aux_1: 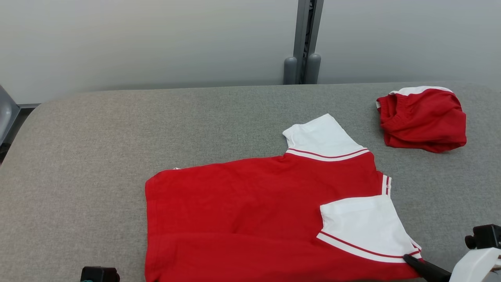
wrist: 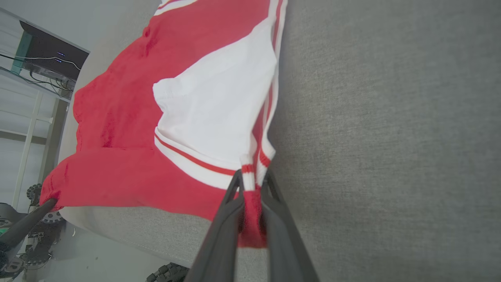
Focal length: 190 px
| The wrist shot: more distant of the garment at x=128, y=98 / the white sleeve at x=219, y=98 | The garment |
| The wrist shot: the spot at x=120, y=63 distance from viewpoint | 10.8 inches |
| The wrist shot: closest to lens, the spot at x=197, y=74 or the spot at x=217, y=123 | The spot at x=217, y=123 |
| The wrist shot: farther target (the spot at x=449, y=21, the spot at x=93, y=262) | The spot at x=93, y=262 |
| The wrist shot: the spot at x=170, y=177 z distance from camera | 6.5 inches |
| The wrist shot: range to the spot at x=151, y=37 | 9.0 inches |
